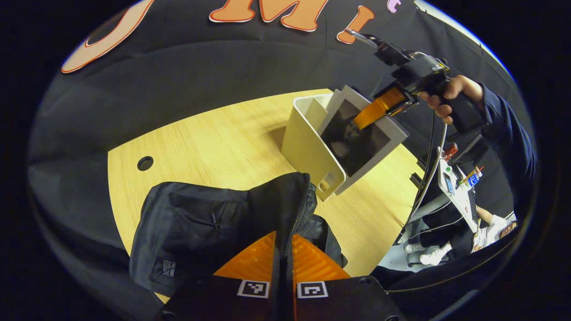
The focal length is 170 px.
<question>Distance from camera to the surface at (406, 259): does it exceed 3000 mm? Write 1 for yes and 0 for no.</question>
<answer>0</answer>
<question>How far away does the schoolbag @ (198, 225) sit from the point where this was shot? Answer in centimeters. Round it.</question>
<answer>27 cm</answer>
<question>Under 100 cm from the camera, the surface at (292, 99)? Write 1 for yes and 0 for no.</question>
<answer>1</answer>
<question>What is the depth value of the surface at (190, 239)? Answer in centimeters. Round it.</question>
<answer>25 cm</answer>
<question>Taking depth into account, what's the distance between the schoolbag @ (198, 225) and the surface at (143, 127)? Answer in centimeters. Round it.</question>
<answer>44 cm</answer>
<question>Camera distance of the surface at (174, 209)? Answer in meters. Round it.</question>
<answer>0.27 m</answer>
